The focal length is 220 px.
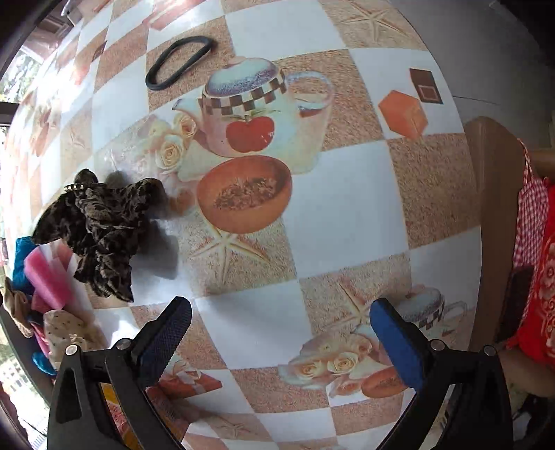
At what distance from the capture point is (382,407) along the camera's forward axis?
12.1 centimetres

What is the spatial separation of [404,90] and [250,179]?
0.11 metres

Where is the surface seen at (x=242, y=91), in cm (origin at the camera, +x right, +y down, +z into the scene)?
(-2.0, -7.6, 10.3)

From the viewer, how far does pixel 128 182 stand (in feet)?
0.39

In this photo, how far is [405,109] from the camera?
0.310 feet

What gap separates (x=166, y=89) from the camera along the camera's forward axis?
0.11 metres

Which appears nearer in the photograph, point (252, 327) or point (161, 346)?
point (161, 346)

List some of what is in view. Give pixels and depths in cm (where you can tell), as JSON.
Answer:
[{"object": "leopard-print fabric scrunchie", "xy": [99, 229], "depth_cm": 9.0}, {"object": "thin black elastic hair band", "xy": [180, 62]}]

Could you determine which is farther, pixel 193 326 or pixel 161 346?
pixel 193 326

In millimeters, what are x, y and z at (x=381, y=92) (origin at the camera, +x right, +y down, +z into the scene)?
(58, -77, 95)

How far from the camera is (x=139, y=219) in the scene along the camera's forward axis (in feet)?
0.36

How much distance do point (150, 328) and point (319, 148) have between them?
0.12 m

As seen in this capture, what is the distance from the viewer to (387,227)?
0.10 metres

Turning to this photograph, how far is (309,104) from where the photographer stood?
101mm

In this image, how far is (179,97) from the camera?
10.7 cm

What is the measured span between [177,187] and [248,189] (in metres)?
0.04

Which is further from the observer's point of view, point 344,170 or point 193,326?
point 193,326

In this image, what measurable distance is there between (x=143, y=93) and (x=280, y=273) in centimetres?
15.4
